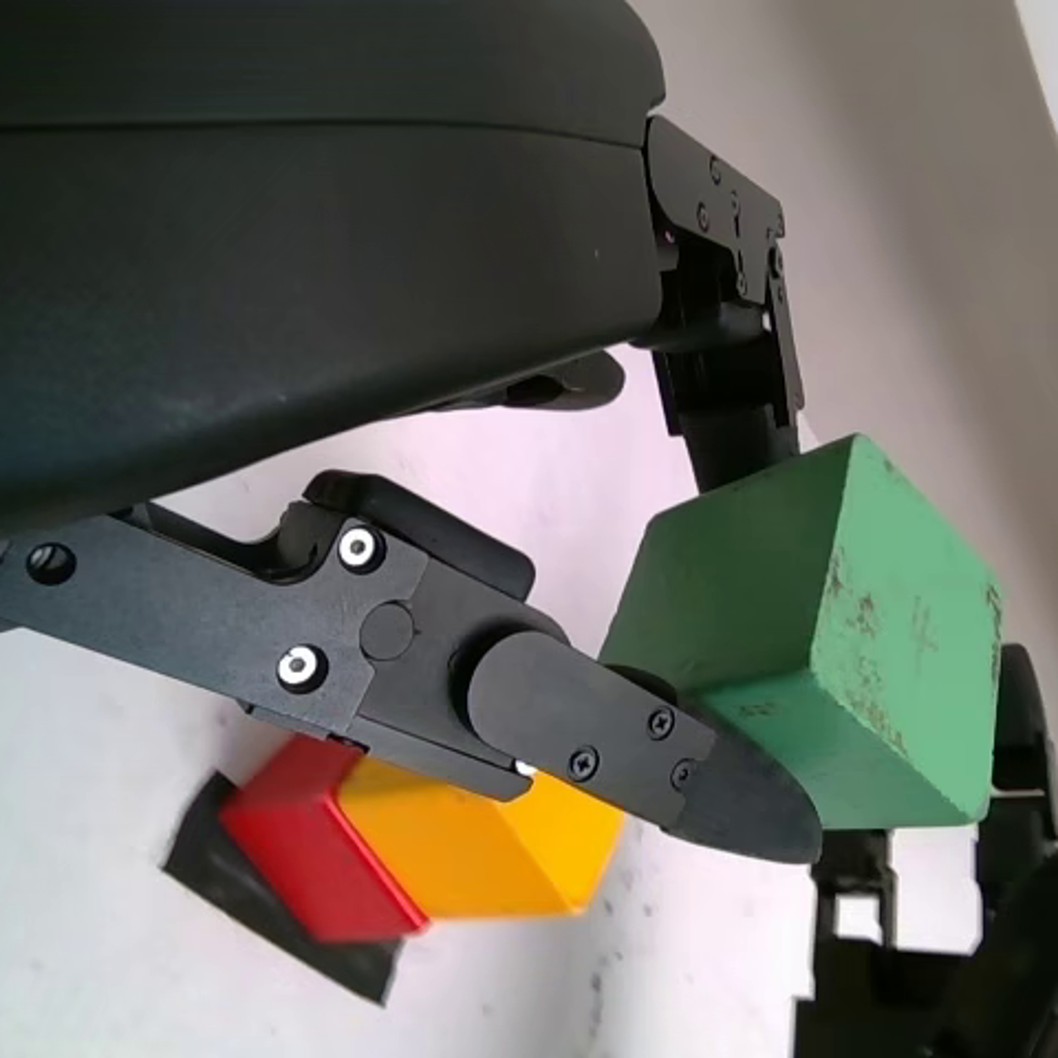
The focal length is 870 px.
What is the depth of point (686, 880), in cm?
38.4
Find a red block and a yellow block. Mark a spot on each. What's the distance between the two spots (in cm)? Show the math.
Red block: at (283, 816), depth ≈ 21.3 cm
Yellow block: at (468, 854), depth ≈ 19.4 cm
Difference across the image ≈ 4.8 cm
Depth difference = 21.3 - 19.4 = 1.9 cm
Total distance = √(difference across the image² + depth difference²) = √(4.8² + 1.9²) = 5.2 cm
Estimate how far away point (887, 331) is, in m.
0.539
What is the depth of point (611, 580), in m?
0.383
